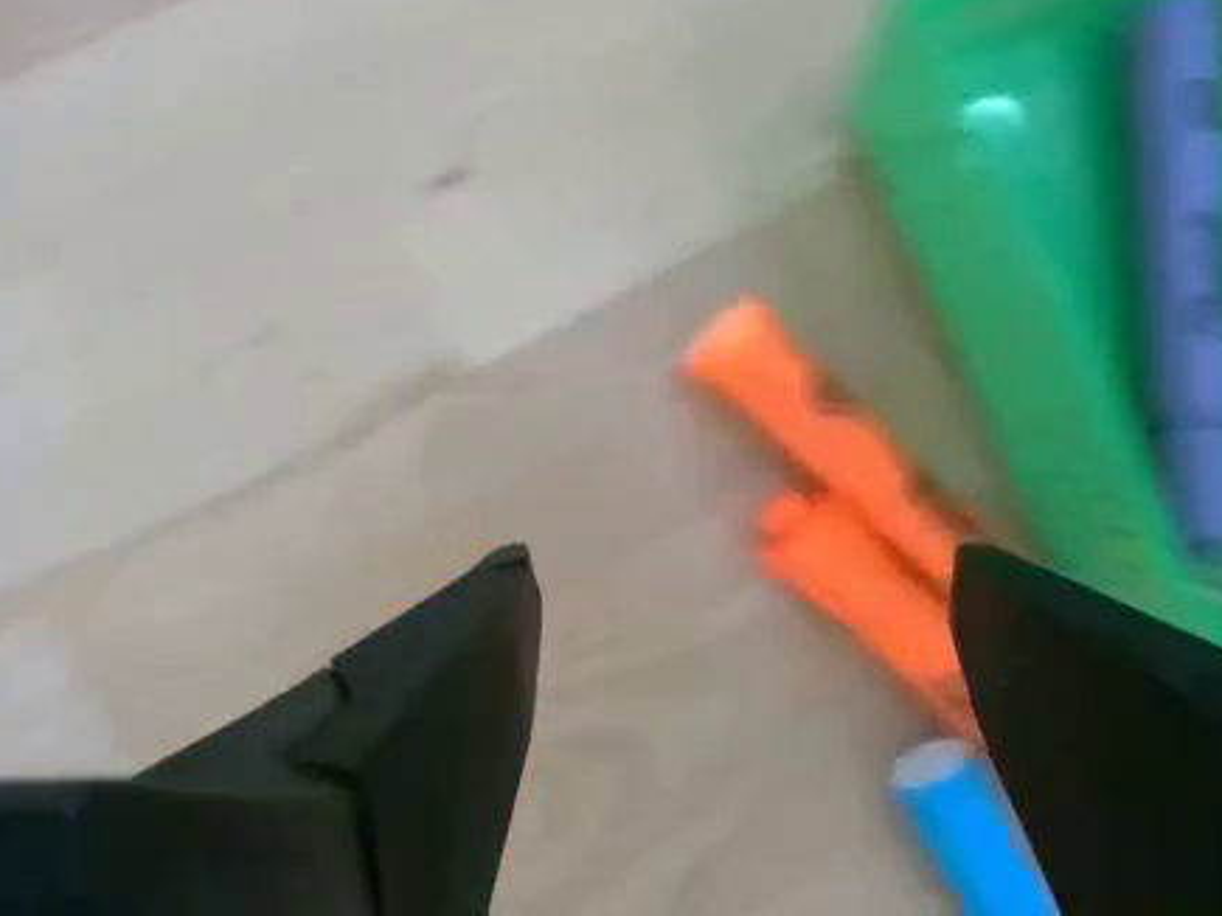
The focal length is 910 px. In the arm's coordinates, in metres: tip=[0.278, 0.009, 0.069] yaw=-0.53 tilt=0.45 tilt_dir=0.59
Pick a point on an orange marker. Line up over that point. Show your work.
Orange marker: at (827, 554)
Going straight down, the gripper lands at: (627, 535)
Offset right in the image ≈ 0.039 m
Offset up in the image ≈ -0.004 m
Image right, in the arm's axes = (cos(yaw), sin(yaw)) = (cos(-0.53), sin(-0.53)) = (0.863, -0.506)
Image up, in the arm's axes = (-sin(yaw), cos(yaw)) = (0.506, 0.863)
Move = offset right · image right + offset up · image up = 0.039 · (0.863, -0.506) + (-0.004) · (0.506, 0.863) = (0.032, -0.023) m
Target = tip + move = (0.278, 0.009) + (0.032, -0.023) = (0.310, -0.014) m
Distance to move = √(0.032² + (-0.023)²) = 0.039 m
Already lined up (within 0.02 m)? 0.039 ≥ 0.02, so no
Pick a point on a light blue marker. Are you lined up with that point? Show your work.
Light blue marker: at (945, 788)
Going straight down, the gripper lands at: (627, 535)
Offset right in the image ≈ 0.065 m
Offset up in the image ≈ -0.052 m
Image right, in the arm's axes = (cos(yaw), sin(yaw)) = (cos(-0.53), sin(-0.53)) = (0.863, -0.506)
Image up, in the arm's axes = (-sin(yaw), cos(yaw)) = (0.506, 0.863)
Move = offset right · image right + offset up · image up = 0.065 · (0.863, -0.506) + (-0.052) · (0.506, 0.863) = (0.030, -0.078) m
Target = tip + move = (0.278, 0.009) + (0.030, -0.078) = (0.308, -0.069) m
Distance to move = √(0.030² + (-0.078)²) = 0.084 m
Lined up (within 0.02 m)? 0.084 ≥ 0.02, so no
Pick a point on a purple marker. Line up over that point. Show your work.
Purple marker: at (1184, 139)
Going straight down, the gripper lands at: (627, 535)
Offset right in the image ≈ 0.116 m
Offset up in the image ≈ 0.083 m
Image right, in the arm's axes = (cos(yaw), sin(yaw)) = (cos(-0.53), sin(-0.53)) = (0.863, -0.506)
Image up, in the arm's axes = (-sin(yaw), cos(yaw)) = (0.506, 0.863)
Move = offset right · image right + offset up · image up = 0.116 · (0.863, -0.506) + 0.083 · (0.506, 0.863) = (0.142, 0.013) m
Target = tip + move = (0.278, 0.009) + (0.142, 0.013) = (0.420, 0.022) m
Distance to move = √(0.142² + 0.013²) = 0.143 m
Already lined up (within 0.02 m)? 0.143 ≥ 0.02, so no
